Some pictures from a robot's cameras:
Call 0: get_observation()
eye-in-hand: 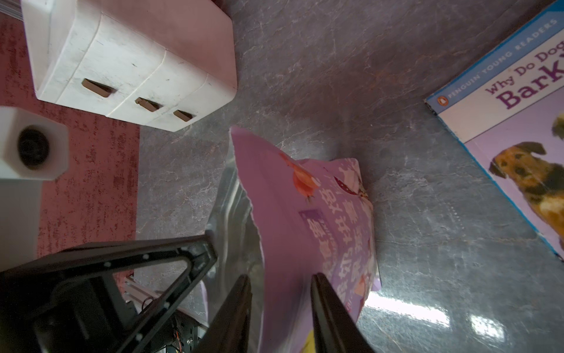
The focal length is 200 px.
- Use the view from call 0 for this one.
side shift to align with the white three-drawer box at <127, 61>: 0.229 m left
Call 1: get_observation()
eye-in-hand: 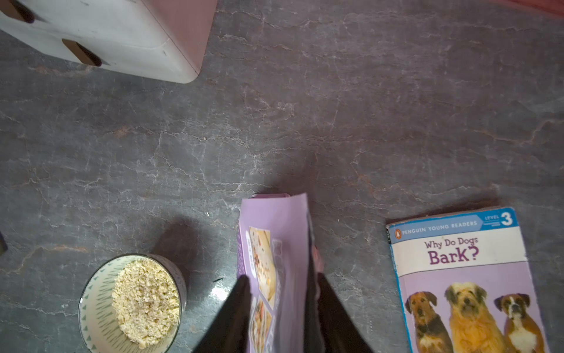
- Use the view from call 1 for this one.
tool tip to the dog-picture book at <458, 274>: 0.291 m
